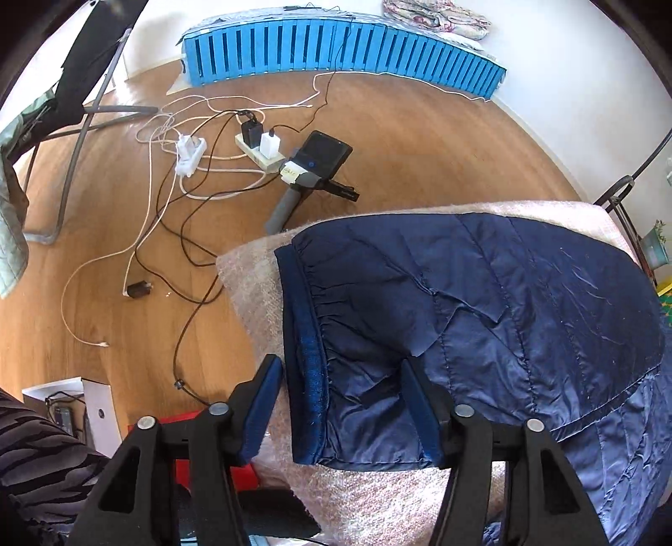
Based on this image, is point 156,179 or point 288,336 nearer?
point 288,336

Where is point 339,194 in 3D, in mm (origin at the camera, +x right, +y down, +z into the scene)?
(4, -201, 510)

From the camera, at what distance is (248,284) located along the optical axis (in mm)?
149

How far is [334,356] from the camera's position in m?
0.112

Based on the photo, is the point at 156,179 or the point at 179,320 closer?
the point at 179,320

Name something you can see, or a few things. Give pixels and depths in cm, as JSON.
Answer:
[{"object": "jacket", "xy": [483, 303], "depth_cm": 13.4}]

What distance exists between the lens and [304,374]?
104 mm

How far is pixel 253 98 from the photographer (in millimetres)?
719

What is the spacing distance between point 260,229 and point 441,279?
44.6 centimetres

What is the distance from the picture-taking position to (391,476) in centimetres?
9.8

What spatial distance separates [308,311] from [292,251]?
0.041 metres

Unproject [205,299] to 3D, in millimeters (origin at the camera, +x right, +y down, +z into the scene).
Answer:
(-247, 14, 441)

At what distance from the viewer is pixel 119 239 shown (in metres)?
0.450

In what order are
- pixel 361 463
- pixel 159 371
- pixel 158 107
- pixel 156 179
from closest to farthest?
pixel 361 463 → pixel 159 371 → pixel 156 179 → pixel 158 107

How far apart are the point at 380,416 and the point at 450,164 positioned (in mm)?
806

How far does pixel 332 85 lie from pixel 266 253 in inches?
42.11

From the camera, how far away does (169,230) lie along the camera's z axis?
1.572 feet

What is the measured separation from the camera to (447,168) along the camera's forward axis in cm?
66.9
